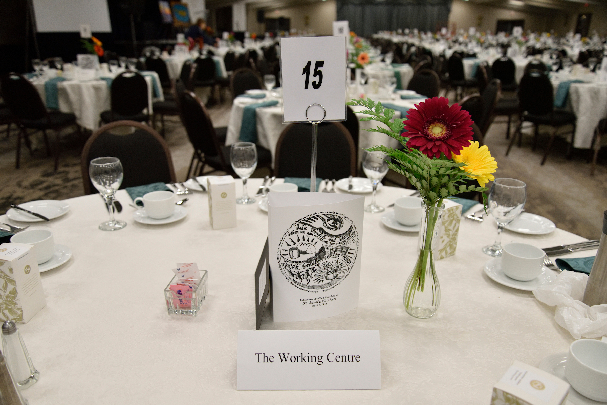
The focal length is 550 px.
- Which object lies further away from the lens, the folded menu card at 314,253 or the white side plate at 516,284?
- the white side plate
- Wider than 6 inches? I mean the wine glass at 504,207.
- no
- how far is it the name card at 309,359 to the clear glass bud vase at 424,268
Answer in inches.
- 9.9 inches
- the folded menu card at 314,253, width
Answer in inches.
- 5.9 inches
- how long is the wine glass at 504,207 actually, not in the image
Answer in inches.
- 6.6 inches
- How far apart, point to point, are the wine glass at 504,207 and the folded menu card at 314,253, in inches?
- 19.7 inches
